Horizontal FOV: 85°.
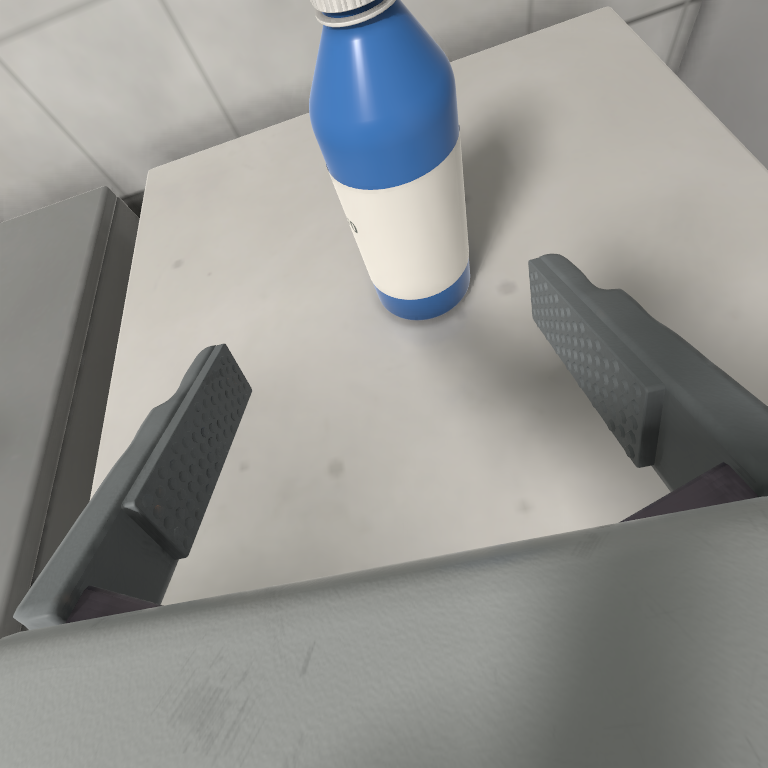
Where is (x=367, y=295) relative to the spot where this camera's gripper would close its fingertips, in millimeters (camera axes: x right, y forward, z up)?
(-12, 224, 60)

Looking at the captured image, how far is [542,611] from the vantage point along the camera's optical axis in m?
0.04

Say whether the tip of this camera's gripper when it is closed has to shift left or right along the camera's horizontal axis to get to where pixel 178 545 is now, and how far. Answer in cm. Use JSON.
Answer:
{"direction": "left", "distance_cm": 4.7}

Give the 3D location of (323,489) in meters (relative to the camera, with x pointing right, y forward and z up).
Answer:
(-0.044, 0.300, -0.076)

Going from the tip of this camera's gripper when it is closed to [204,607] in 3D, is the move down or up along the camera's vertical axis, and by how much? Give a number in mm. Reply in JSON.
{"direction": "down", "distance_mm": 46}

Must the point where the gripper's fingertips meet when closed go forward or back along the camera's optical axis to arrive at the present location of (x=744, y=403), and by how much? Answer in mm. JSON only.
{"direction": "back", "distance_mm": 79}

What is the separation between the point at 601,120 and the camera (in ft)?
1.30

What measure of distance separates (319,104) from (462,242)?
127 mm

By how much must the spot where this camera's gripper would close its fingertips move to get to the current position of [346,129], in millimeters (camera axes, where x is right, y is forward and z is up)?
(-16, 59, 107)

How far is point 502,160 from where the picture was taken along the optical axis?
0.40 metres

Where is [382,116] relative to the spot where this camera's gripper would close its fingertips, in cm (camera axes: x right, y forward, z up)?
(0.1, 5.3, 10.9)

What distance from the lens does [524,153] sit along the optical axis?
0.40 m

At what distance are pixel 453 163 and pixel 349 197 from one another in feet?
0.20

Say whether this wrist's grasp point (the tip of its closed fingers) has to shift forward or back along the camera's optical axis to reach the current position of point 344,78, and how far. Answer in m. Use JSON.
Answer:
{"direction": "forward", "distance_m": 0.048}

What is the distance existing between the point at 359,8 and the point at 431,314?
193mm

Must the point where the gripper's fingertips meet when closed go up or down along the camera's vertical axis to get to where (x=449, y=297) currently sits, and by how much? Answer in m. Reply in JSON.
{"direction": "up", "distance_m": 0.049}

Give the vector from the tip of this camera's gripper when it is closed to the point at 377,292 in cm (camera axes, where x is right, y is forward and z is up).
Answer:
(-0.3, 19.6, 5.7)

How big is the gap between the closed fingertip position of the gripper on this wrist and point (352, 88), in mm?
130

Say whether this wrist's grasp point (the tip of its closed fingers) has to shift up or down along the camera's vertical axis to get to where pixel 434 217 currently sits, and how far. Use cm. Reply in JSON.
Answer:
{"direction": "up", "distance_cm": 8.3}

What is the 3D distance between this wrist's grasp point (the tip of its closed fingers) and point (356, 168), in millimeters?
123
